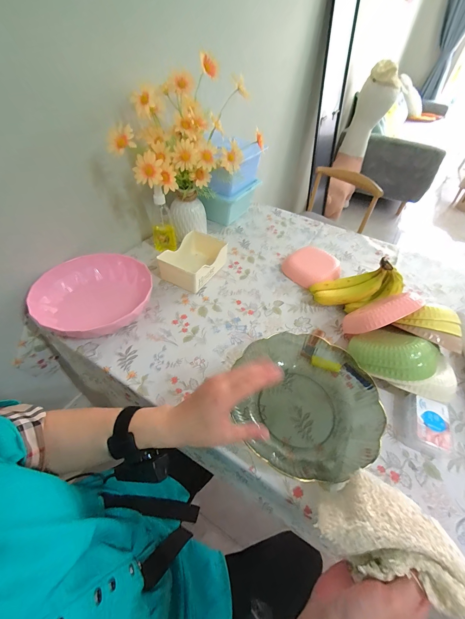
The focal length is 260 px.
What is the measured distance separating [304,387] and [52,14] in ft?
1.901

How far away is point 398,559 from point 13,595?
1.046 ft

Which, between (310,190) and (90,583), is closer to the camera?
(90,583)

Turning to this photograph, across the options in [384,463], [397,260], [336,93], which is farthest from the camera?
[336,93]

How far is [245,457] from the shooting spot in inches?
15.93

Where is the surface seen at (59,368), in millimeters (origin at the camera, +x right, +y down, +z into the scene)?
(-469, 162, 718)

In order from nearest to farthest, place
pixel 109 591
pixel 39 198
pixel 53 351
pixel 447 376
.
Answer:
pixel 109 591 < pixel 447 376 < pixel 39 198 < pixel 53 351

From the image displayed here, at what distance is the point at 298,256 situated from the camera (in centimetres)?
71.3

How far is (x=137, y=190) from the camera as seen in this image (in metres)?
0.696

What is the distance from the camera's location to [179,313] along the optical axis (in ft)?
1.973

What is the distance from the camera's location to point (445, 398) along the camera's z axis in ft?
1.487

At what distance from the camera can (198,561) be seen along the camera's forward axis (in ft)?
1.626

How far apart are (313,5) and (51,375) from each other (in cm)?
177.1

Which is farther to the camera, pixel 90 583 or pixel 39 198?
pixel 39 198

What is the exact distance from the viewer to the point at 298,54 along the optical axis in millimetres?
1277

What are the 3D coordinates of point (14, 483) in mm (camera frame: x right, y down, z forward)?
(-206, 165, 250)

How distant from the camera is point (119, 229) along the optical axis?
0.747 m

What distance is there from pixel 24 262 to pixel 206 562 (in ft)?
2.689

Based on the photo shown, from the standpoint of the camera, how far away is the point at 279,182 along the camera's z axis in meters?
1.652

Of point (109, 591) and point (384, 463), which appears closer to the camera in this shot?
point (109, 591)

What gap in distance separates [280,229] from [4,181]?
2.334 feet

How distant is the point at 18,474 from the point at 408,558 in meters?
0.385

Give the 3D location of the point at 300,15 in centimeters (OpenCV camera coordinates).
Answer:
(29.3, -127.3, 114.1)
